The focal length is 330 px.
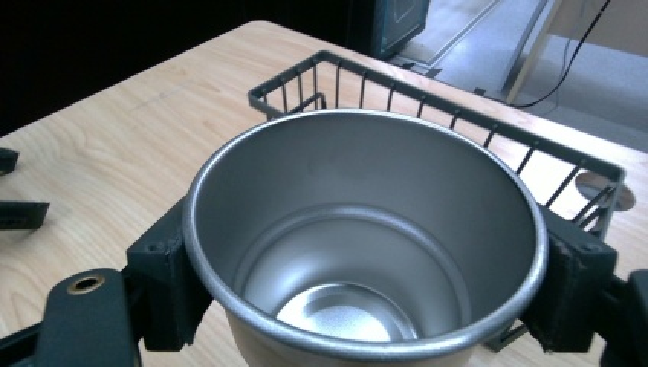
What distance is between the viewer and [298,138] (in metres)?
0.093

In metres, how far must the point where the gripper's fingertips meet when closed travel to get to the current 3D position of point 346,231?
0.010

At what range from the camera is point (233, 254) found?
0.286ft

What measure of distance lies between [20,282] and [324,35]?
1.481 metres

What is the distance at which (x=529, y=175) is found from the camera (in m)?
0.329

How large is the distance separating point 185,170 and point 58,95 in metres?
0.866

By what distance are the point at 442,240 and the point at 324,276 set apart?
0.149ft

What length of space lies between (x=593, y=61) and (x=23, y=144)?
2331 mm

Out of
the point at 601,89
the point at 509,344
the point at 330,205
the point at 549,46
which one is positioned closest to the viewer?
the point at 330,205

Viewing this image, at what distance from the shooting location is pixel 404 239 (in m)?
0.107

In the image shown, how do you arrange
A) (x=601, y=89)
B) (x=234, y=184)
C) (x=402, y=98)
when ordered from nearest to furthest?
(x=234, y=184) < (x=402, y=98) < (x=601, y=89)

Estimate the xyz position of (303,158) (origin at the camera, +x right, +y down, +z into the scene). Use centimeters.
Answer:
(-0.6, -0.7, 9.6)

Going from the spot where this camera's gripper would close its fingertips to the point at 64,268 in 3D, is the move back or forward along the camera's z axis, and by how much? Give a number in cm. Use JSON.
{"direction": "forward", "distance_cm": 15.3}

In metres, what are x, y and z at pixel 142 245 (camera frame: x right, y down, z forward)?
(-0.035, 0.012, 0.065)

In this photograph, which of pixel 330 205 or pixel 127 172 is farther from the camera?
pixel 127 172

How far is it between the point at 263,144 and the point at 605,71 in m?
2.245

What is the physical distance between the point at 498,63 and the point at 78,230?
198.1cm

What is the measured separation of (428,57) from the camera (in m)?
1.802

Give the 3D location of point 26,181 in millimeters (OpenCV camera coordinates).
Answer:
(-297, -2, 330)

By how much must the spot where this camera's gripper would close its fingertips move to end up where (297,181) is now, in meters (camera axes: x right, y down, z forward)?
(-0.017, -0.007, -0.014)

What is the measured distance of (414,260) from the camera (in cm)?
10.6

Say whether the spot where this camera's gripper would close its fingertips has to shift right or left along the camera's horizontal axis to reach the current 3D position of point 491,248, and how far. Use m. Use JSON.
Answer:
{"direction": "right", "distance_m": 0.032}

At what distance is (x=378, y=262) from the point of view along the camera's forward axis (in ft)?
0.382

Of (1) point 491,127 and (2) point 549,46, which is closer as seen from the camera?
(1) point 491,127

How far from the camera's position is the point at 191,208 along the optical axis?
67 mm

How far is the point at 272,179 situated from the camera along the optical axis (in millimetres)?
94
